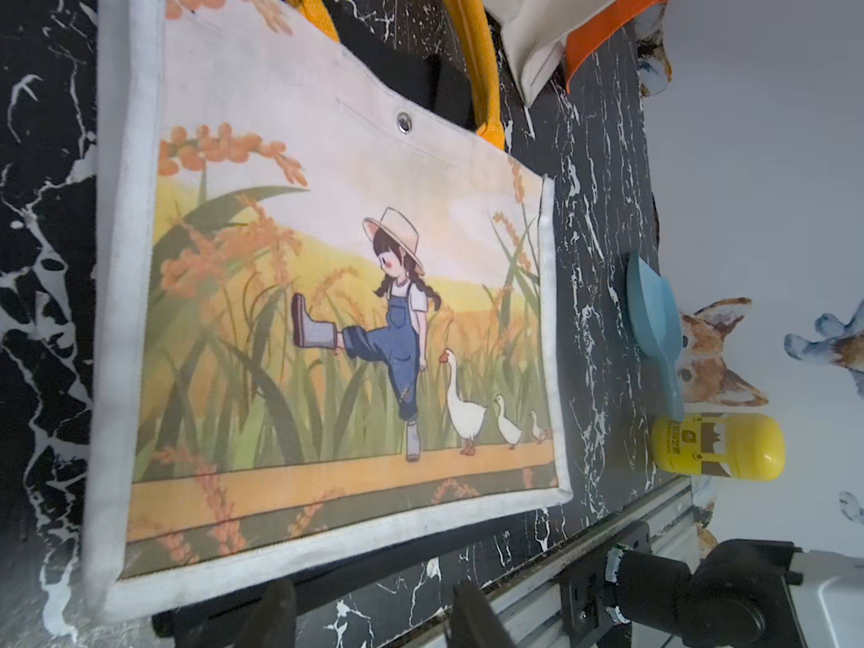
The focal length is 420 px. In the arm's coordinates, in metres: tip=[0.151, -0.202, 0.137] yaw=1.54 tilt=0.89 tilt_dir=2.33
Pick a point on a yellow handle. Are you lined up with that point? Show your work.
Yellow handle: pixel (487, 63)
Spot straight below the gripper: (215, 521)
Gap right in the picture ≈ 0.174 m
Gap up in the picture ≈ 0.275 m
Picture right, in the arm's axes = (cos(yaw), sin(yaw)) = (cos(1.54), sin(1.54)) = (0.031, 1.000)
Picture up, in the arm's axes = (-sin(yaw), cos(yaw)) = (-1.000, 0.031)
Move = gap right × picture right + gap up × picture up = 0.174 × (0.031, 1.000) + 0.275 × (-1.000, 0.031) = (-0.270, 0.183) m
Target = tip + move = (0.151, -0.202) + (-0.270, 0.183) = (-0.119, -0.019) m
Length of the move = √((-0.270)² + 0.183²) = 0.326 m
Lined up (within 0.02 m)? 0.326 ≥ 0.02, so no
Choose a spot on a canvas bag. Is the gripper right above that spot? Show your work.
Canvas bag: pixel (254, 477)
Spot straight below the gripper: (215, 521)
Gap right in the picture ≈ 0.017 m
Gap up in the picture ≈ 0.016 m
Picture right, in the arm's axes = (cos(yaw), sin(yaw)) = (cos(1.54), sin(1.54)) = (0.031, 1.000)
Picture up, in the arm's axes = (-sin(yaw), cos(yaw)) = (-1.000, 0.031)
Move = gap right × picture right + gap up × picture up = 0.017 × (0.031, 1.000) + 0.016 × (-1.000, 0.031) = (-0.015, 0.017) m
Target = tip + move = (0.151, -0.202) + (-0.015, 0.017) = (0.136, -0.185) m
Length of the move = √((-0.015)² + 0.017²) = 0.023 m
Lined up (within 0.02 m)? 0.023 ≥ 0.02, so no
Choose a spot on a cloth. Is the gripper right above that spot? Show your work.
Cloth: pixel (387, 344)
Spot straight below the gripper: (215, 521)
Gap right in the picture ≈ 0.095 m
Gap up in the picture ≈ 0.079 m
Picture right, in the arm's axes = (cos(yaw), sin(yaw)) = (cos(1.54), sin(1.54)) = (0.031, 1.000)
Picture up, in the arm's axes = (-sin(yaw), cos(yaw)) = (-1.000, 0.031)
Move = gap right × picture right + gap up × picture up = 0.095 × (0.031, 1.000) + 0.079 × (-1.000, 0.031) = (-0.076, 0.097) m
Target = tip + move = (0.151, -0.202) + (-0.076, 0.097) = (0.075, -0.105) m
Length of the move = √((-0.076)² + 0.097²) = 0.123 m
Lined up (within 0.02 m)? 0.123 ≥ 0.02, so no
